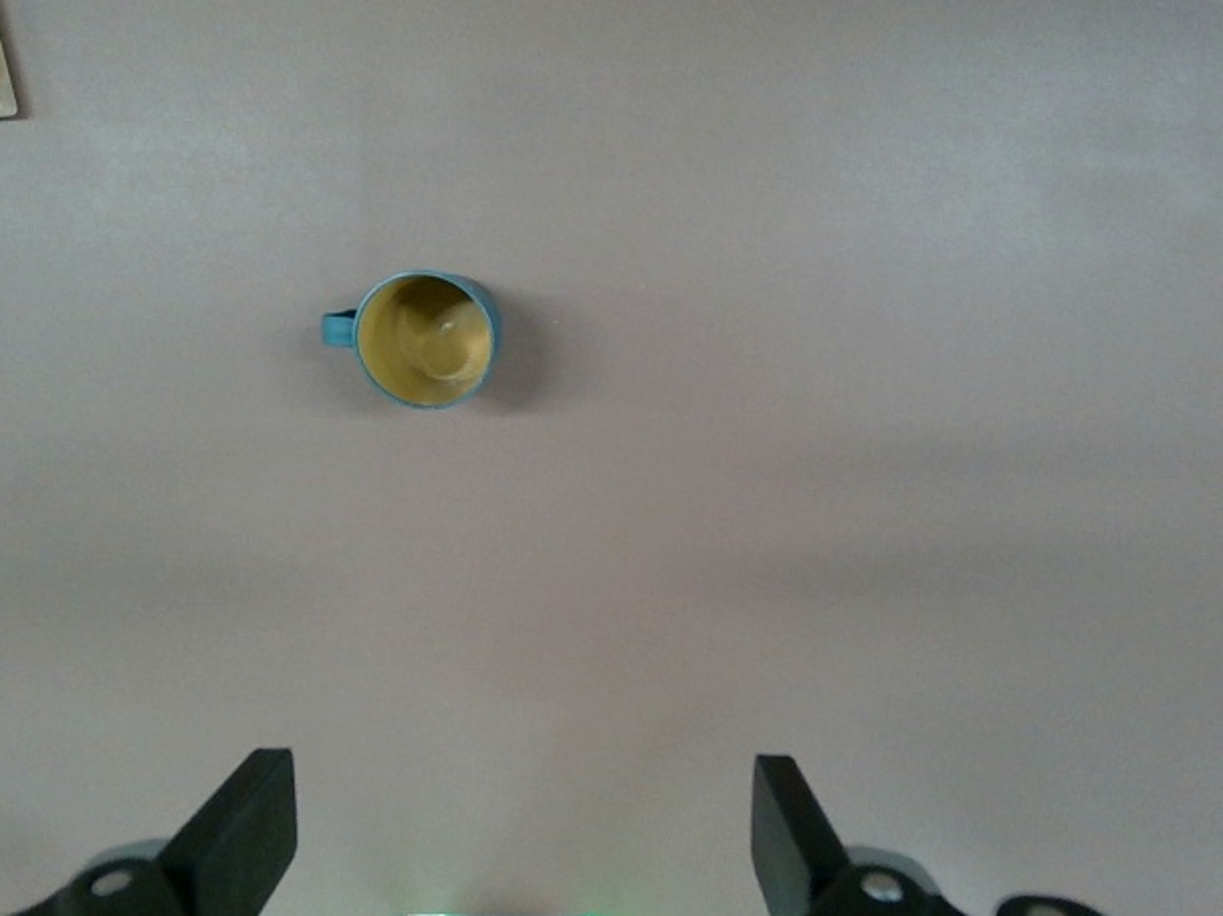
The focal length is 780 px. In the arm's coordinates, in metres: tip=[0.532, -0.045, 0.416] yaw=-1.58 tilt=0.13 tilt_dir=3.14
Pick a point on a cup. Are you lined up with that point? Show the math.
Cup: pixel (422, 333)
Spot straight below the gripper: (560, 429)
Offset right in the picture ≈ -0.096 m
Offset up in the picture ≈ 0.070 m
Picture right, in the arm's axes = (cos(yaw), sin(yaw)) = (cos(-1.58), sin(-1.58)) = (-0.009, -1.000)
Picture up, in the arm's axes = (-sin(yaw), cos(yaw)) = (1.000, -0.009)
Move = offset right · picture right + offset up · picture up = -0.096 · (-0.009, -1.000) + 0.070 · (1.000, -0.009) = (0.071, 0.095) m
Target = tip + move = (0.532, -0.045) + (0.071, 0.095) = (0.603, 0.050) m
Length of the move = √(0.071² + 0.095²) = 0.119 m
Lined up (within 0.02 m)? 0.119 ≥ 0.02, so no
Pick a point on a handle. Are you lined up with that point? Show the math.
Handle: pixel (338, 323)
Spot straight below the gripper: (560, 429)
Offset right in the picture ≈ -0.130 m
Offset up in the picture ≈ 0.081 m
Picture right, in the arm's axes = (cos(yaw), sin(yaw)) = (cos(-1.58), sin(-1.58)) = (-0.009, -1.000)
Picture up, in the arm's axes = (-sin(yaw), cos(yaw)) = (1.000, -0.009)
Move = offset right · picture right + offset up · picture up = -0.130 · (-0.009, -1.000) + 0.081 · (1.000, -0.009) = (0.082, 0.129) m
Target = tip + move = (0.532, -0.045) + (0.082, 0.129) = (0.614, 0.084) m
Length of the move = √(0.082² + 0.129²) = 0.153 m
Lined up (within 0.02 m)? 0.153 ≥ 0.02, so no
